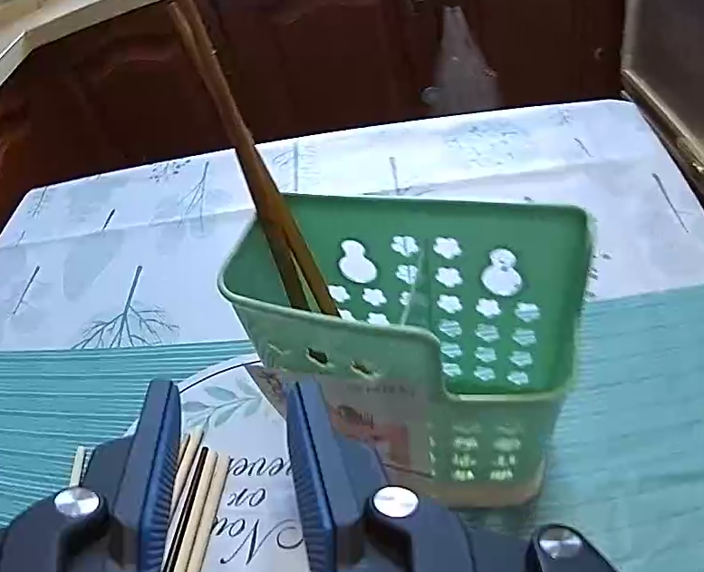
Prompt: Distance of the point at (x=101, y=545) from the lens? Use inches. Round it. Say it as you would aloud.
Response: three inches

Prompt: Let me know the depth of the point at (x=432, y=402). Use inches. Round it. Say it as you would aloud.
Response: eight inches

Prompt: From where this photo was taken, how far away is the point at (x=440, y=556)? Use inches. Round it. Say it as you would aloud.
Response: three inches

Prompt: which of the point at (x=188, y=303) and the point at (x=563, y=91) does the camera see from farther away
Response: the point at (x=563, y=91)

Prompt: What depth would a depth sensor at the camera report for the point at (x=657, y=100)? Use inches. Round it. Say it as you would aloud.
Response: thirty-one inches

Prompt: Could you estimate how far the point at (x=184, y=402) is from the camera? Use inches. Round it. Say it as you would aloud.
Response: thirteen inches

